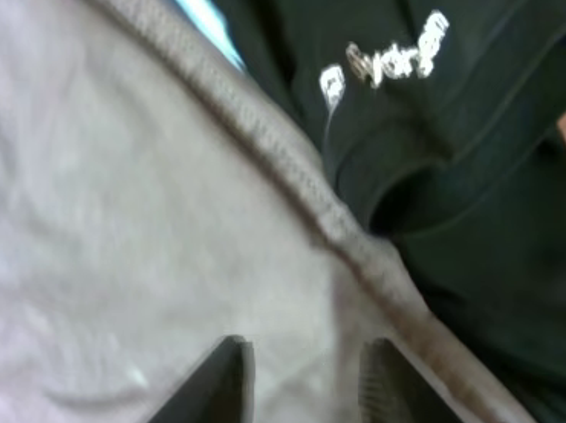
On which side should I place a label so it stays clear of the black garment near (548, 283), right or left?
left
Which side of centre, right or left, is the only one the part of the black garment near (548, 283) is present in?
right
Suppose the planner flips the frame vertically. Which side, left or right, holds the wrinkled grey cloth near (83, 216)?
left
